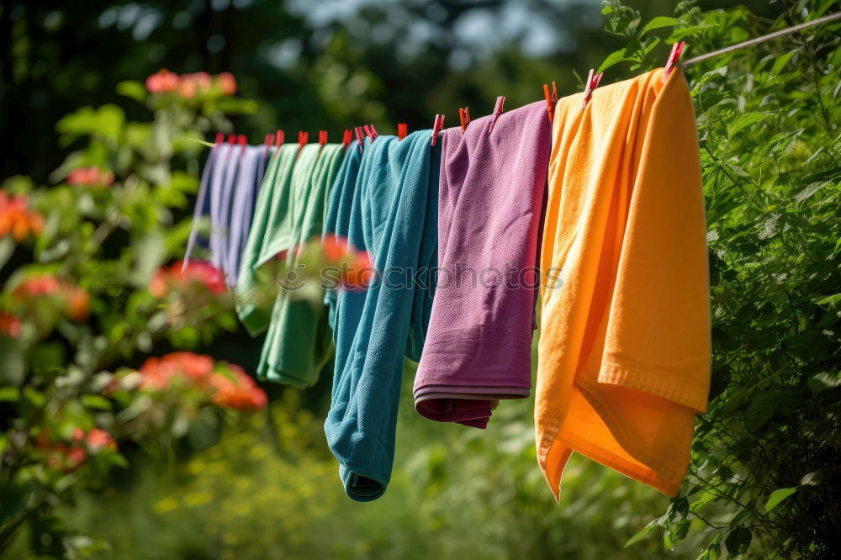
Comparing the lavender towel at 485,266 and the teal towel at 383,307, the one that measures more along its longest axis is the teal towel.
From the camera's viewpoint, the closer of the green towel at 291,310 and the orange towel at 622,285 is the orange towel.
